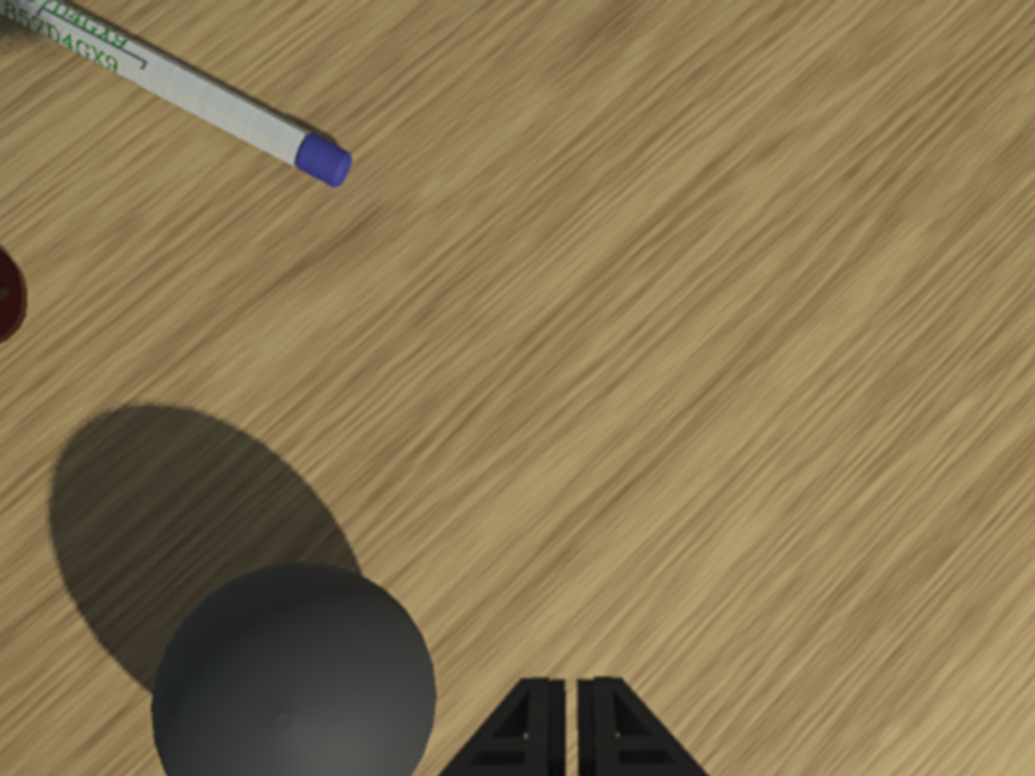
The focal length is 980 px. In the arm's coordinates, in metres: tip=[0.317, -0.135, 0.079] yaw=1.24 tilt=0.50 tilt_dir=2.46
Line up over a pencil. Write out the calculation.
Pencil: pixel (180, 87)
Where the gripper would land: (469, 617)
Offset right in the image ≈ -0.068 m
Offset up in the image ≈ 0.125 m
Image right, in the arm's axes = (cos(yaw), sin(yaw)) = (cos(1.24), sin(1.24)) = (0.325, 0.946)
Image up, in the arm's axes = (-sin(yaw), cos(yaw)) = (-0.946, 0.325)
Move = offset right × image right + offset up × image up = -0.068 × (0.325, 0.946) + 0.125 × (-0.946, 0.325) = (-0.140, -0.024) m
Goal = tip + move = (0.317, -0.135) + (-0.140, -0.024) = (0.177, -0.159) m
Length of the move = √((-0.140)² + (-0.024)²) = 0.142 m
Lined up to begin with (within 0.02 m)? 0.142 ≥ 0.02, so no
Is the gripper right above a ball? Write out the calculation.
Ball: pixel (292, 704)
Where the gripper would land: (469, 617)
Offset right in the image ≈ -0.037 m
Offset up in the image ≈ -0.012 m
Image right, in the arm's axes = (cos(yaw), sin(yaw)) = (cos(1.24), sin(1.24)) = (0.325, 0.946)
Image up, in the arm's axes = (-sin(yaw), cos(yaw)) = (-0.946, 0.325)
Move = offset right × image right + offset up × image up = -0.037 × (0.325, 0.946) + (-0.012) × (-0.946, 0.325) = (-0.001, -0.039) m
Goal = tip + move = (0.317, -0.135) + (-0.001, -0.039) = (0.316, -0.174) m
Length of the move = √((-0.001)² + (-0.039)²) = 0.039 m
Lined up (within 0.02 m)? 0.039 ≥ 0.02, so no
